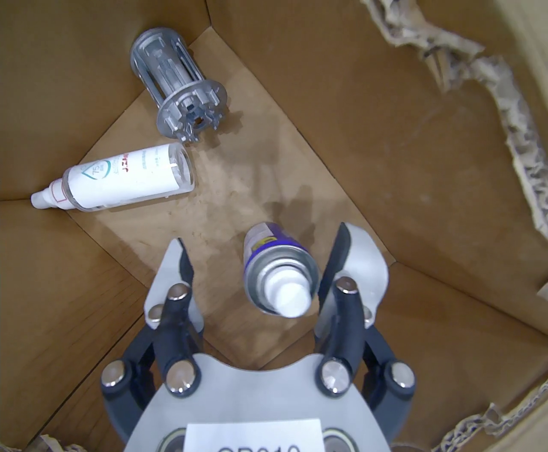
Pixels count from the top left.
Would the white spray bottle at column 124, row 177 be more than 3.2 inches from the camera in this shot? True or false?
true

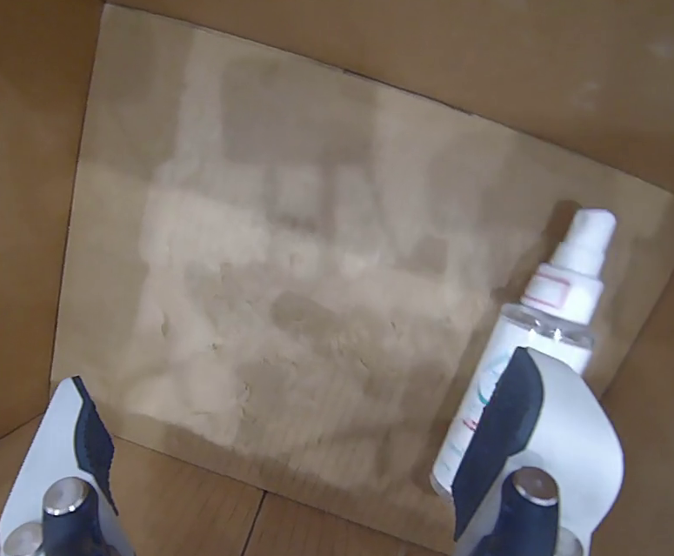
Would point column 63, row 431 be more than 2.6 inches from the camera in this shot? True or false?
true

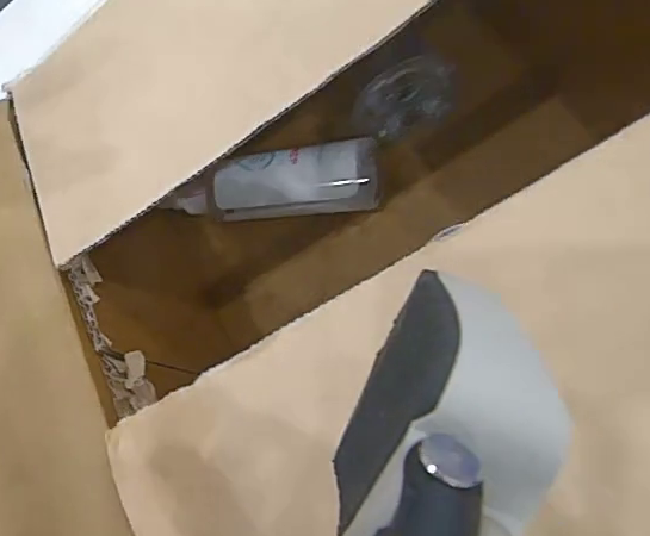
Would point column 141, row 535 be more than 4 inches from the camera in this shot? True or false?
true

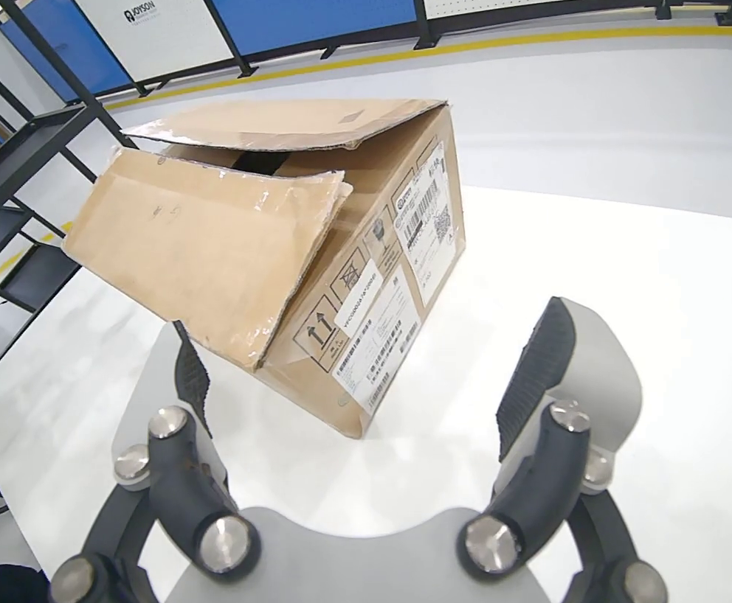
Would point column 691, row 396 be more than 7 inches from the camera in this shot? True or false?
true

